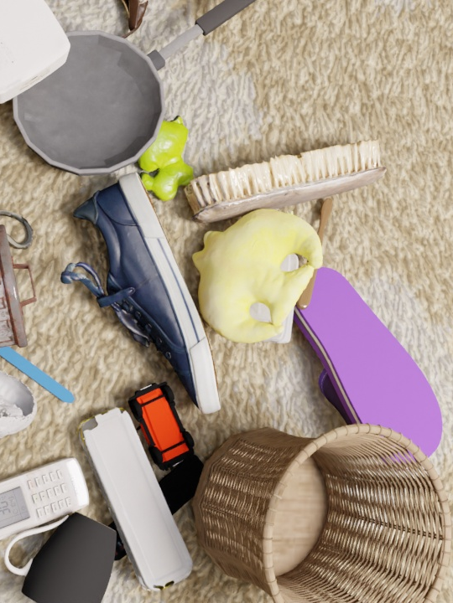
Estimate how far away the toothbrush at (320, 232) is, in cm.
97.6
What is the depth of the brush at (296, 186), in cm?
96.1
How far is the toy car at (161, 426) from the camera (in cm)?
90.1
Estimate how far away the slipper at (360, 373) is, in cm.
96.7
